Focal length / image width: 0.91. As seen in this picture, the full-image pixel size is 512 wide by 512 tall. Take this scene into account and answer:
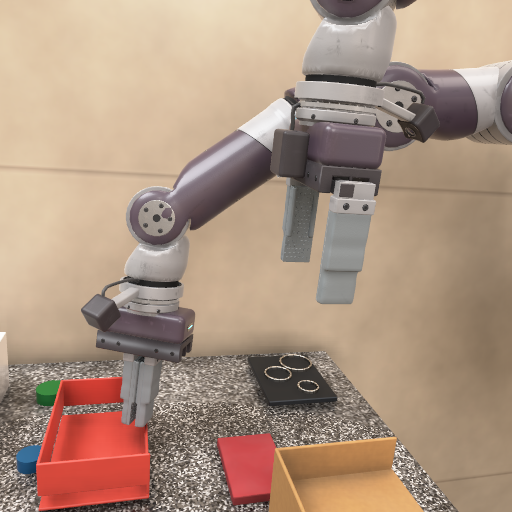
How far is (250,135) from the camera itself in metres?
0.482

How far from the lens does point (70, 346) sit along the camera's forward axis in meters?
0.710

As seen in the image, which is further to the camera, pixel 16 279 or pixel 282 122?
pixel 16 279

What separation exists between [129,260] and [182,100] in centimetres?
28.0

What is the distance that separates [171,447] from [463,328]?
601 millimetres

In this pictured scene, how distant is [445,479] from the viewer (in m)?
0.975

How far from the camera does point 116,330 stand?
1.652 feet

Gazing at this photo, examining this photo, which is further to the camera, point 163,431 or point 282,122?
point 163,431

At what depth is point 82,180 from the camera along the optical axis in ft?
2.139

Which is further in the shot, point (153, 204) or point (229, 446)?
point (229, 446)

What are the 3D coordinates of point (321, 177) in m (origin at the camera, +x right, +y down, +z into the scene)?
(0.048, -0.057, 0.341)

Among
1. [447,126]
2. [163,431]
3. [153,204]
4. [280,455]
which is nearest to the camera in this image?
[280,455]

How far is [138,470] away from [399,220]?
0.559m

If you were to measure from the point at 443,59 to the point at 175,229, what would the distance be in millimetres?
532

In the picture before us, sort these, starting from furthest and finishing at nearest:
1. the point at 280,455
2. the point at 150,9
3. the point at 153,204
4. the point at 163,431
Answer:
1. the point at 150,9
2. the point at 163,431
3. the point at 153,204
4. the point at 280,455

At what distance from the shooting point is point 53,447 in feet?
1.731

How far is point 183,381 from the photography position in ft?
2.252

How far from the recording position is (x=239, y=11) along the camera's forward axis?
25.33 inches

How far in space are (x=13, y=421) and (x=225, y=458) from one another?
26.6 centimetres

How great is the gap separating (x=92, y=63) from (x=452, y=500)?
3.510 ft

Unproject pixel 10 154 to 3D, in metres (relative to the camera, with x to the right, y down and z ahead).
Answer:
(-0.326, -0.135, 0.622)

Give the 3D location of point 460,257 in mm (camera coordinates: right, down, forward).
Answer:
(366, 3, 838)

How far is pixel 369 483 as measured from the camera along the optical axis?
0.392 meters
